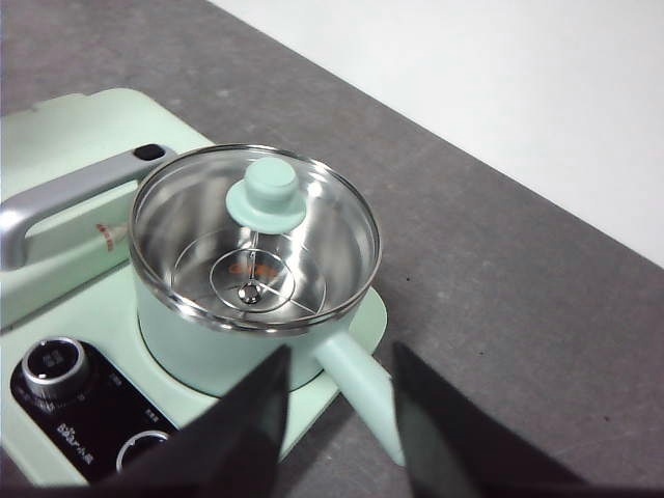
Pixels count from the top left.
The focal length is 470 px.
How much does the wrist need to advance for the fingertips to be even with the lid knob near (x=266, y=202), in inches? 6.2
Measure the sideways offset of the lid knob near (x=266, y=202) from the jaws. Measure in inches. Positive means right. -1.7
